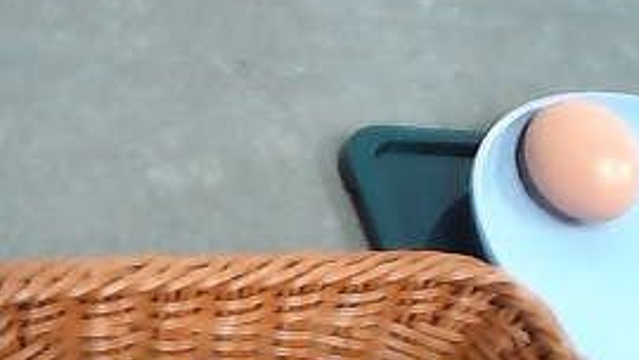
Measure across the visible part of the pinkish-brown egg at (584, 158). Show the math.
Real size ≈ 5.5 cm
Opposite edges: (584, 100), (584, 221)
Size in the image = 221 − 100 = 121 px
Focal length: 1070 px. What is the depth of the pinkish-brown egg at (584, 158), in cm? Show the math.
Distance from the camera = focal length × real size ÷ size in the image = 1070 × 5.5 ÷ 121 = 48.6 cm
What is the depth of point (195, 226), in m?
0.425
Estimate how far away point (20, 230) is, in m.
0.399
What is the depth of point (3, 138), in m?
0.430
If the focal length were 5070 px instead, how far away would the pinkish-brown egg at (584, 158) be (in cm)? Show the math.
Distance from the camera = focal length × real size ÷ size in the image = 5070 × 5.5 ÷ 121 = 230.5 cm
